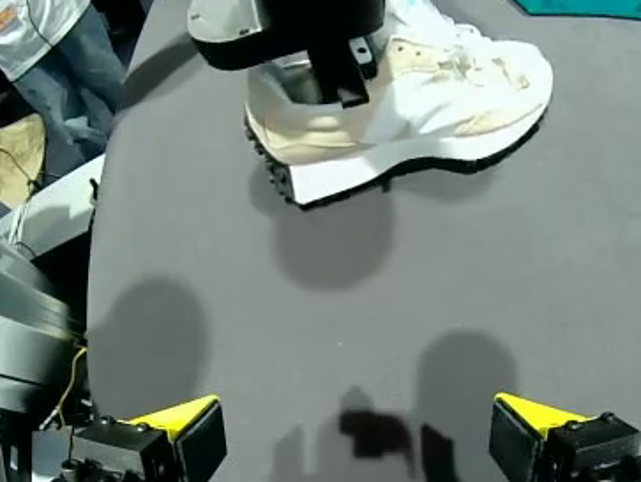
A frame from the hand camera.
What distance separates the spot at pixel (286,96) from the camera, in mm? It's roughly 271 mm from the lens.
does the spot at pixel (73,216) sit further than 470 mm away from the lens yes
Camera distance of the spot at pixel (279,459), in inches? The depth is 9.6 in.
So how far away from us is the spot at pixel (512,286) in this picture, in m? 0.261 m.
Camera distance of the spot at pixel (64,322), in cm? 58.8 cm or so.
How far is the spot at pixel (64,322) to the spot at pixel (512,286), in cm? The distance is about 73.5 cm.
